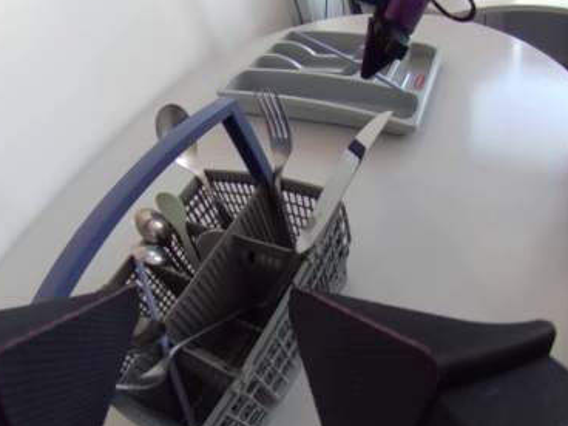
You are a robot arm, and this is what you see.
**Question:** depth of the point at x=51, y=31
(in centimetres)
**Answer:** Around 52.4 centimetres.

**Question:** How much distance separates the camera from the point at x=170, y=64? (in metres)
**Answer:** I'd say 0.825 metres.

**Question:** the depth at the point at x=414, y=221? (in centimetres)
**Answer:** Maybe 38.6 centimetres.

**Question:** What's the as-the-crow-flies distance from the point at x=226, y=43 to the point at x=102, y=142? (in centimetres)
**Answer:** About 52.6 centimetres.

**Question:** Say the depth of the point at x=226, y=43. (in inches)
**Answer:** 39.0 inches or so.

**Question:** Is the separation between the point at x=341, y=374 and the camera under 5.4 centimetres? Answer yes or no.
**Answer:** No

